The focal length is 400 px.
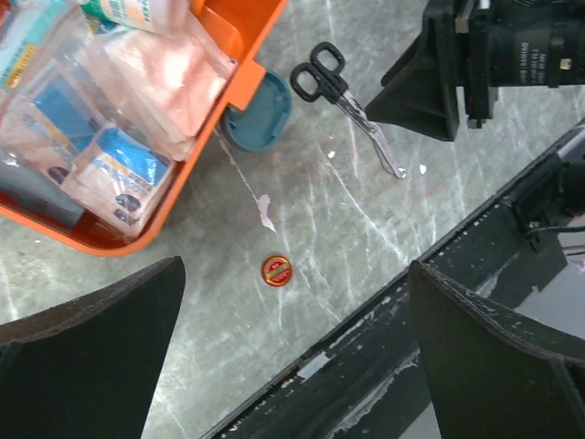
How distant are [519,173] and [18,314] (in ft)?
1.686

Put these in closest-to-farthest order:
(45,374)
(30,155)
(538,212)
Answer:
1. (45,374)
2. (30,155)
3. (538,212)

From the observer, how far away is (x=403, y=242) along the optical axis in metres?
0.388

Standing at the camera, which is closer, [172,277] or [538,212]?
[172,277]

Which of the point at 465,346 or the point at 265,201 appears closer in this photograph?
the point at 465,346

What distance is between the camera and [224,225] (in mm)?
322

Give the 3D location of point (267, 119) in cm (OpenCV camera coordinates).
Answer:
(-1.4, -5.8, 23.0)

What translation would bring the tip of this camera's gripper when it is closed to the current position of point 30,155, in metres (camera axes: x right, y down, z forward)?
(-0.133, -0.051, 0.055)

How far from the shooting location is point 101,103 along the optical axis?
0.748 feet

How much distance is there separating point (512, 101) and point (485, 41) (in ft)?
0.929

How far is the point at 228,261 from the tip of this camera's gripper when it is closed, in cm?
18.0

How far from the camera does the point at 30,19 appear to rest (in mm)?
225

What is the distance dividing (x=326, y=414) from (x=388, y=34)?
37.0cm

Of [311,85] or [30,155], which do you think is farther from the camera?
[311,85]

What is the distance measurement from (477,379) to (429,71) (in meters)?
0.227

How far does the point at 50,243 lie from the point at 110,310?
0.216 meters

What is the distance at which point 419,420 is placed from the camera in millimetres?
375

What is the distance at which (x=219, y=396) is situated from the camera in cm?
31.2

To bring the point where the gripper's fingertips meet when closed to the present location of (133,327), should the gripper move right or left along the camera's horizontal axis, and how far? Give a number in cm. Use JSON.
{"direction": "left", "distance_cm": 4.4}

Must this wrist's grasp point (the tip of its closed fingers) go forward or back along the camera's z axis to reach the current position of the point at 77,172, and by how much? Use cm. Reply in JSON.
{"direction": "forward", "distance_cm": 7.7}

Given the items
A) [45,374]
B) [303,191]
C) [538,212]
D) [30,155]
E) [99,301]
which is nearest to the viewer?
[45,374]

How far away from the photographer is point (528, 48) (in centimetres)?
22.6

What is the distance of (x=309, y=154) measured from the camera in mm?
355

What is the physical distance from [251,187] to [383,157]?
138 millimetres

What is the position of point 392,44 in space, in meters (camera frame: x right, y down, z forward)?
(0.103, -0.179, 0.398)

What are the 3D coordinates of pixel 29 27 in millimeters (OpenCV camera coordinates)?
(-145, -106, 223)

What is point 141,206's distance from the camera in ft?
0.815
